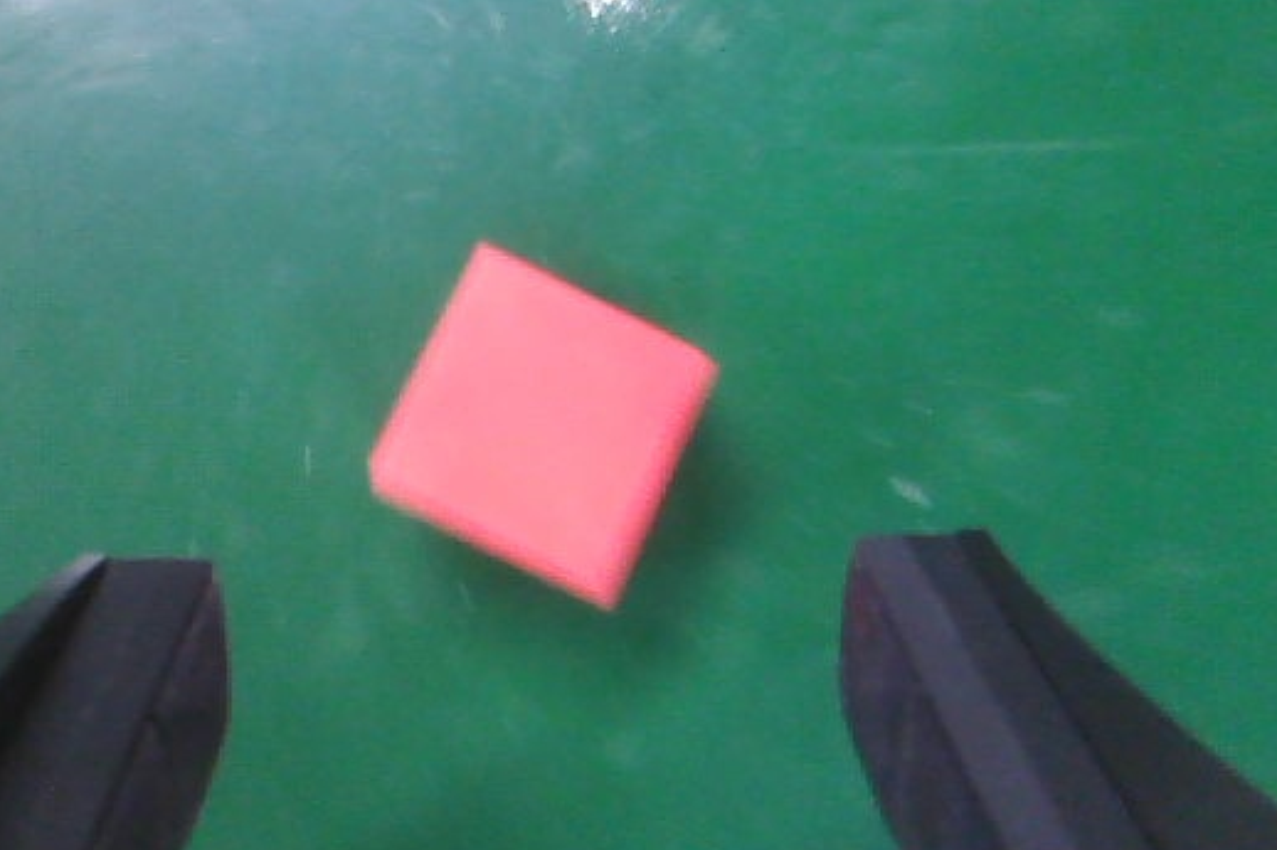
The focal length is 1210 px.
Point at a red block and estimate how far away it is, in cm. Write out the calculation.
Pixel: (546, 422)
Edges: (418, 362), (670, 487)
Apparent size = √((670 - 418)² + (487 - 362)²) = 281 px
Physical size ≈ 4.0 cm
Depth = focal length · physical size / apparent size = 1210 · 4.0 / 281 = 17.2 cm
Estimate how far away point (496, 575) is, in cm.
20.3
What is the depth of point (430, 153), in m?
0.209
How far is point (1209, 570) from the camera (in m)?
0.200
